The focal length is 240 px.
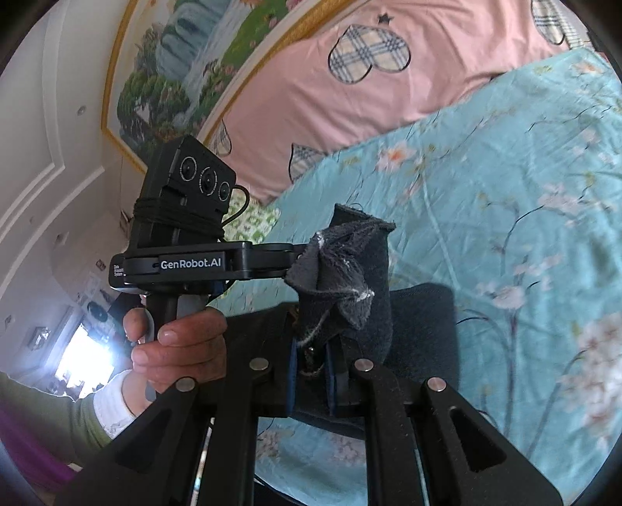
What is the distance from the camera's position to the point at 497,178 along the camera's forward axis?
0.673 ft

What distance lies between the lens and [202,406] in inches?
2.47

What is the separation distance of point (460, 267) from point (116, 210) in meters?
3.057

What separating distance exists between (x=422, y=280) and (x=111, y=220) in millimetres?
3218

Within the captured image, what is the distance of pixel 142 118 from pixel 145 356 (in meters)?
1.567

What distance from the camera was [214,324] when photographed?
0.481 ft

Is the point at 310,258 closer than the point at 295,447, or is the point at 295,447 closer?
the point at 310,258

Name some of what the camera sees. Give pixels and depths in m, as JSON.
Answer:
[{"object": "pink quilt", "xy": [350, 109], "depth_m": 0.512}, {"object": "dark pants", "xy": [350, 273], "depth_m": 0.101}, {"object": "teal floral bedspread", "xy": [505, 195], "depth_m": 0.184}]

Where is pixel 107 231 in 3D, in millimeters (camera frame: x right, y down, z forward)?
(-2440, -307, 2121)

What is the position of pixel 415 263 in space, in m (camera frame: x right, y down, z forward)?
(0.118, 0.008, 0.245)

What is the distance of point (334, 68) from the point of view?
17.77 inches

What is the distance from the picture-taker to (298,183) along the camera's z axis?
70.9 cm

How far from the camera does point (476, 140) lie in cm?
27.0

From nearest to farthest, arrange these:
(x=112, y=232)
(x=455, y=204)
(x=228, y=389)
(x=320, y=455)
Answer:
(x=228, y=389) < (x=320, y=455) < (x=455, y=204) < (x=112, y=232)

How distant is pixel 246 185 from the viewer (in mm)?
821

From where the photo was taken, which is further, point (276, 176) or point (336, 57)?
point (276, 176)

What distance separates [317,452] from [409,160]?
1.546 feet

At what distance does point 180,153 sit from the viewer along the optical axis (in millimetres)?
115
